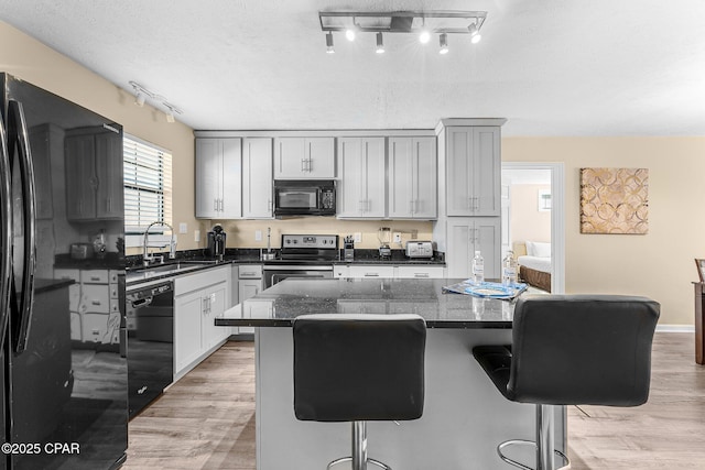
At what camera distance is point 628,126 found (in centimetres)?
432

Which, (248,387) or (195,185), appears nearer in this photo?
(248,387)

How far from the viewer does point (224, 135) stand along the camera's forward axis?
459 cm

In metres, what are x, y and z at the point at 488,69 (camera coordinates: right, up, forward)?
(1.01, 1.23, 2.86)

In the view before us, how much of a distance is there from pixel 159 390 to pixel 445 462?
213 cm

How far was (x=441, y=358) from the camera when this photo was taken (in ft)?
5.76

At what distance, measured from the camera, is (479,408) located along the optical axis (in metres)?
1.77

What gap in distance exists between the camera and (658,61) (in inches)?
106

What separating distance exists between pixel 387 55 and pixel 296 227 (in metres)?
2.70

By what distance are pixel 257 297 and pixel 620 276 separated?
4.90m

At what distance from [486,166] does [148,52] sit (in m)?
3.26

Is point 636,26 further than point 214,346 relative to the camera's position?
No

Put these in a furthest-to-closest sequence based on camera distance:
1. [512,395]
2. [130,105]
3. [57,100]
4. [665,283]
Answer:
[665,283]
[130,105]
[57,100]
[512,395]

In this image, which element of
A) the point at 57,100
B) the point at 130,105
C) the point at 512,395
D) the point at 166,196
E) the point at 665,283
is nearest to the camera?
the point at 512,395

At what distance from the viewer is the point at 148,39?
2385mm

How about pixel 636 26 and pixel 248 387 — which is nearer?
pixel 636 26

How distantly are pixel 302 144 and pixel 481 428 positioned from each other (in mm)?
3613

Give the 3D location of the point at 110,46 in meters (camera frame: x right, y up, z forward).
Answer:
(-1.56, 1.21, 2.49)

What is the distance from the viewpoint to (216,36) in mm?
2359

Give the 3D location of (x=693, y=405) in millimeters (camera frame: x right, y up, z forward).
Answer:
(2428, -1216, 2750)

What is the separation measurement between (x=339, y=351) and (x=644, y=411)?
8.72 feet

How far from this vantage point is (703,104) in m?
3.60

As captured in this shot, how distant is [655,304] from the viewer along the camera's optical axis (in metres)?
1.25
